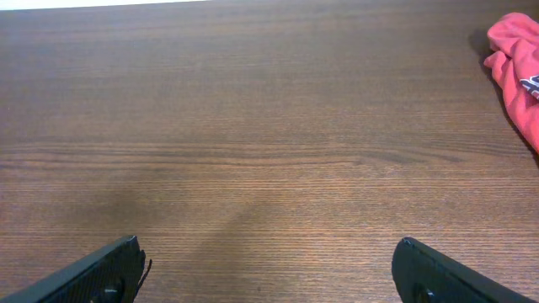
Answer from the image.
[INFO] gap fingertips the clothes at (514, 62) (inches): 16
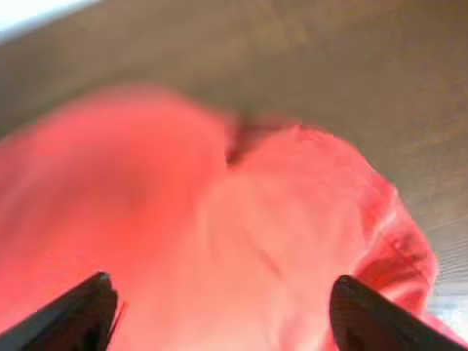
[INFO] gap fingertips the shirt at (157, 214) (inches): 8
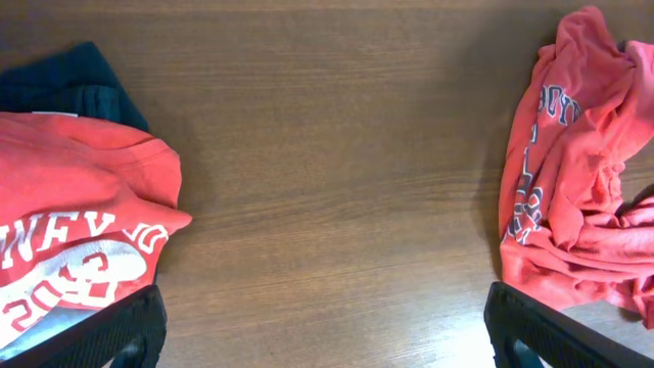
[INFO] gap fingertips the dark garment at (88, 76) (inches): 16
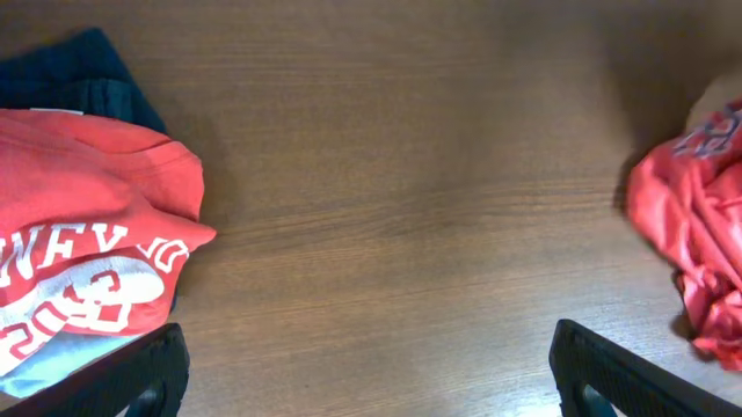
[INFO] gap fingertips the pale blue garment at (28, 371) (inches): 12
